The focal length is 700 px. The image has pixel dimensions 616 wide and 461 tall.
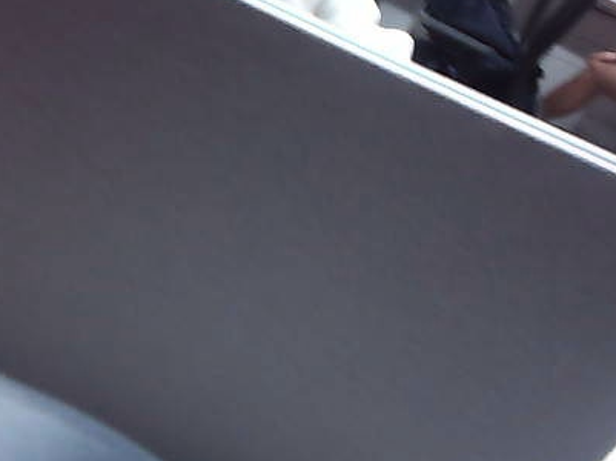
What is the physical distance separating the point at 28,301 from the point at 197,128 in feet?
0.528

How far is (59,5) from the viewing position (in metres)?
0.312

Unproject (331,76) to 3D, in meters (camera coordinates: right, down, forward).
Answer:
(0.009, -0.062, 0.287)

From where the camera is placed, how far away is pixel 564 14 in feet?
6.998

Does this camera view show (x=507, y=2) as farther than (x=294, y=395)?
Yes

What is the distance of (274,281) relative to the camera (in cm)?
33.8

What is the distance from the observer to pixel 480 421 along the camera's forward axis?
1.104ft

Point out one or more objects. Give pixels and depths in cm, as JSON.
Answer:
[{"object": "dark grey partition panel", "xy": [326, 311], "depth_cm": 33.6}]

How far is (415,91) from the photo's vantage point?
0.279 meters

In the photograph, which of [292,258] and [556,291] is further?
[292,258]

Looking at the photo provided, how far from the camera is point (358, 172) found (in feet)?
0.983

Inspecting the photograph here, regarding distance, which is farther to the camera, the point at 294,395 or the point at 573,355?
the point at 294,395

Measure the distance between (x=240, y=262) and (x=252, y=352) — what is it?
5.4 centimetres

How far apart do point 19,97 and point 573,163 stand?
250mm

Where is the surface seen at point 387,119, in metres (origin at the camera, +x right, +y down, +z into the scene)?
(0.032, -0.045, 0.286)

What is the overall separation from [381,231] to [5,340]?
9.80 inches

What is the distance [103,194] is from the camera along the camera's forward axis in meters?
0.347

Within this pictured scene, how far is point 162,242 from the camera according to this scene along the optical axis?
34.9cm
